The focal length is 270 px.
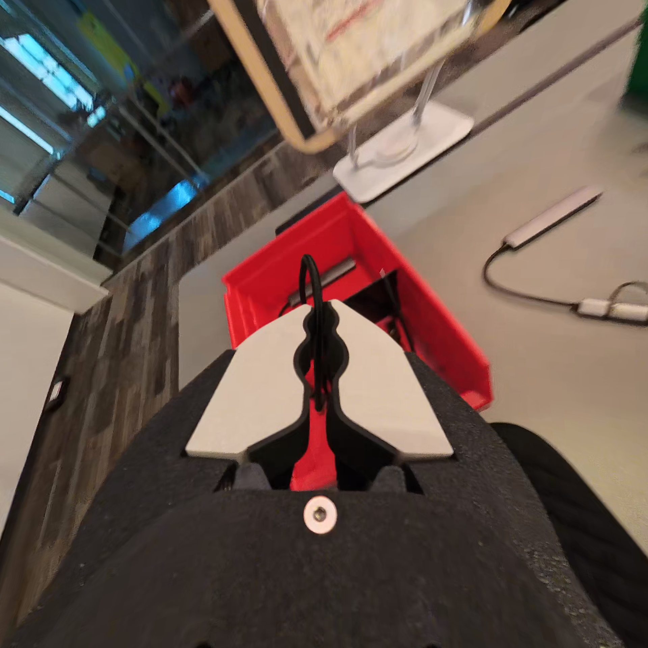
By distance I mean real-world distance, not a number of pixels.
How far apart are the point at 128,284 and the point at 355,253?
2.972 meters

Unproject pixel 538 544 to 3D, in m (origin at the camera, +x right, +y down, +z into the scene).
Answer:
(0.039, 0.040, 0.049)

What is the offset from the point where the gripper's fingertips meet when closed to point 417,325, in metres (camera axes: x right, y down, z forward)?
(0.110, 0.011, 0.173)

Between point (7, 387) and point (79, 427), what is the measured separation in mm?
726

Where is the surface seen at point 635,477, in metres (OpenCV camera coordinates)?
(0.238, 0.117, 0.208)

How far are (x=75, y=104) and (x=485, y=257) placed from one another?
267.07 inches

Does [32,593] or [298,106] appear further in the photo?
[32,593]

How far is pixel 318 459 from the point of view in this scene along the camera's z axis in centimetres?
30.8

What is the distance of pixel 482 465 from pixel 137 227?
160.76 inches

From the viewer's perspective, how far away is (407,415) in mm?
72

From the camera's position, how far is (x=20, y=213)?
2848mm

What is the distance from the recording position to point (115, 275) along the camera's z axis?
2.923m

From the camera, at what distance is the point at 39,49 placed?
4.025 meters

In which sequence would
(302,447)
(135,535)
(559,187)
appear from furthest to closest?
(559,187), (302,447), (135,535)

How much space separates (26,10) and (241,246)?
6.647 metres

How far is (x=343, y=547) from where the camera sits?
0.149 feet

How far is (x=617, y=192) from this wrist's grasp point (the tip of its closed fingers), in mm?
398

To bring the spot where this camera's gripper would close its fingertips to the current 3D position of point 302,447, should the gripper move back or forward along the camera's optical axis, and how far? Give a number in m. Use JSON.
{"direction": "back", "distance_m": 0.069}

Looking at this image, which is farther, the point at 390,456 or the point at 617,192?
the point at 617,192

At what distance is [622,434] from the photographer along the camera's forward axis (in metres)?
0.222

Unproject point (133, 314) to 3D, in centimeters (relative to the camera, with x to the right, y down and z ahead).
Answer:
(-161.7, -8.2, 231.1)

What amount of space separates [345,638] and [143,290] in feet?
9.568

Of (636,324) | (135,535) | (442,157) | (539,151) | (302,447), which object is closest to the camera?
(135,535)

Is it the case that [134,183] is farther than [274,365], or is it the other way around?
[134,183]

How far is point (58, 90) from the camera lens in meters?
4.280

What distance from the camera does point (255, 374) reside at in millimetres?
85

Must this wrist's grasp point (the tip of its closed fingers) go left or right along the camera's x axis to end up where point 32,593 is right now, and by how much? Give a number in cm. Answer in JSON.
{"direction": "left", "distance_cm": 148.9}
